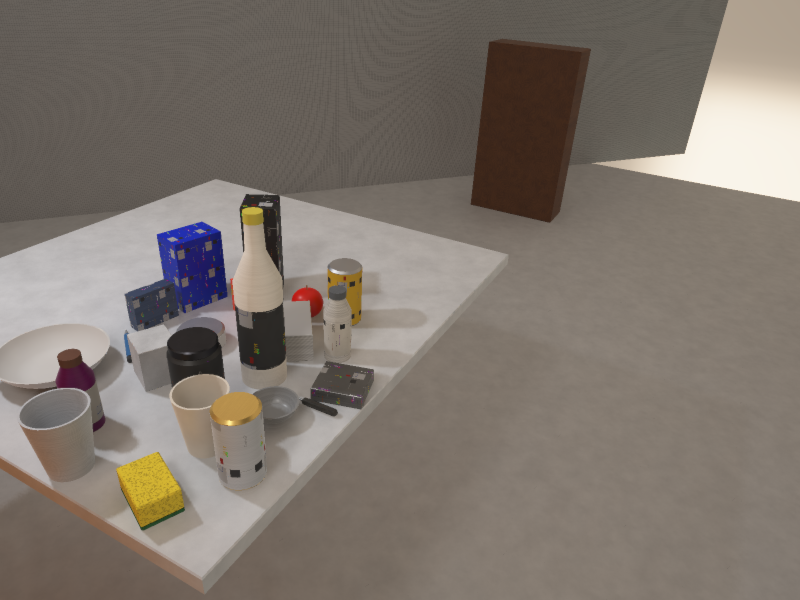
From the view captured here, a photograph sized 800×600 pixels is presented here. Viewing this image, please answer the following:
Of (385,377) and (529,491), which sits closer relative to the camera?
(385,377)

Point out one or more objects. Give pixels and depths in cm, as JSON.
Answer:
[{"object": "block", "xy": [298, 331], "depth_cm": 106.5}]

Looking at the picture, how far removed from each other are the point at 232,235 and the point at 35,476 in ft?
2.699

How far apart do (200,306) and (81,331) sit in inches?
8.76

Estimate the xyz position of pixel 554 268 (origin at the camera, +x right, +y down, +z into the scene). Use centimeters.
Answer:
(82.7, -16.9, 324.5)

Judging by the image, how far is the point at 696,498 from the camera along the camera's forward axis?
187.9cm

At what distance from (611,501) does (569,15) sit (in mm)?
3611

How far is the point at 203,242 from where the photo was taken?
1.173 m

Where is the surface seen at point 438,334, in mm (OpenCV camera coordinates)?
(77, 69, 1209)

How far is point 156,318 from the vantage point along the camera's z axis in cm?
115.5

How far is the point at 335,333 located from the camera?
1052 mm

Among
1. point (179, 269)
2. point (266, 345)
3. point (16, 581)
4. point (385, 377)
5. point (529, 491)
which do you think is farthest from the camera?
point (529, 491)

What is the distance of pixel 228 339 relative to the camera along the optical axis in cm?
113.1

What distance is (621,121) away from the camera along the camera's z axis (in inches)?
194.08

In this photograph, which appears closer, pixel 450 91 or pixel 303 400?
pixel 303 400

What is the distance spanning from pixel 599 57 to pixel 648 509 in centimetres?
373.3

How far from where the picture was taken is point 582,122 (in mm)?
4768

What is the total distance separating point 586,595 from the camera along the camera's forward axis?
5.155ft
